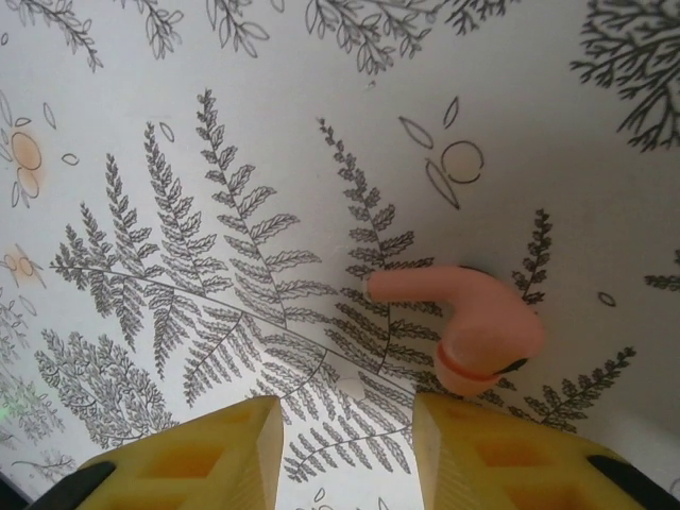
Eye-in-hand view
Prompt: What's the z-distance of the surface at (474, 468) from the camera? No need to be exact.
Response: Somewhere near 6 centimetres.

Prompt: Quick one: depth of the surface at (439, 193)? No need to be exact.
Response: 8 centimetres, roughly.

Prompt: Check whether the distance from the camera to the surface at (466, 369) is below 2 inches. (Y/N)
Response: N.

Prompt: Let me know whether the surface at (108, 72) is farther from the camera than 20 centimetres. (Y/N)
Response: N.

